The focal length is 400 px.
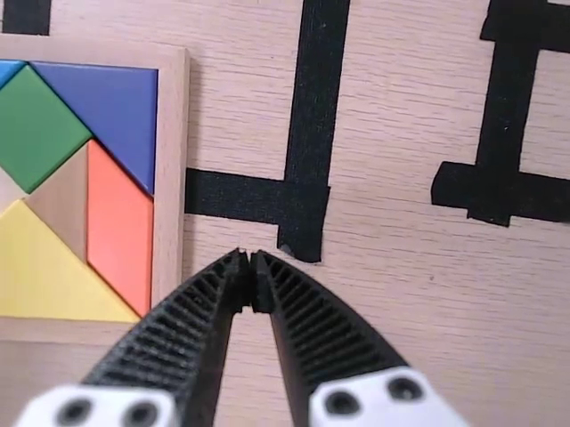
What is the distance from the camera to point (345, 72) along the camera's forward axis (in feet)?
0.54

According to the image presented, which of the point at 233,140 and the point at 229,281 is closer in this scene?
the point at 229,281

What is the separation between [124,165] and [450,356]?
15.9 centimetres

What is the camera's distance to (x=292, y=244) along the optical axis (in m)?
0.17

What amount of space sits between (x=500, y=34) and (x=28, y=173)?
7.77 inches

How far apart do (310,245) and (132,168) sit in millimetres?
79

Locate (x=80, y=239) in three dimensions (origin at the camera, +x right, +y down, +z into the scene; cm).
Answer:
(-8.0, 1.2, 16.2)

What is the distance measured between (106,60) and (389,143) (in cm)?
11.8

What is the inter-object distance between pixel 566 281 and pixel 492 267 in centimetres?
3.4

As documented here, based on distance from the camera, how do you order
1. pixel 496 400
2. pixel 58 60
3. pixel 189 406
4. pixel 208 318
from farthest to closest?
pixel 496 400 > pixel 58 60 > pixel 208 318 > pixel 189 406

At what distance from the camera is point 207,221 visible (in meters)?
0.17

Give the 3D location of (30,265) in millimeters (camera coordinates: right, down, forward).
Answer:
(-100, 23, 163)

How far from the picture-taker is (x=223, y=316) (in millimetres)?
108

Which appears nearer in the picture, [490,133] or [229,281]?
[229,281]

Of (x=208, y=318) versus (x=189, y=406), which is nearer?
(x=189, y=406)

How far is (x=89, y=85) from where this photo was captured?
0.16 meters

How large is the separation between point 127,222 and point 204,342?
8.7 cm

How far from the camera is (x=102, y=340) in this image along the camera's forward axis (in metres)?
0.17

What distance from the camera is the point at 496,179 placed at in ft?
0.56

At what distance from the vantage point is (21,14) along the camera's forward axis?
161 mm

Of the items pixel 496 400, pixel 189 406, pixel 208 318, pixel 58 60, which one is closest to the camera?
pixel 189 406

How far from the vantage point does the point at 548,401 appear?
179 millimetres

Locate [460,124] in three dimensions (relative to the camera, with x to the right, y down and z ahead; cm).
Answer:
(7.5, -3.5, 16.8)
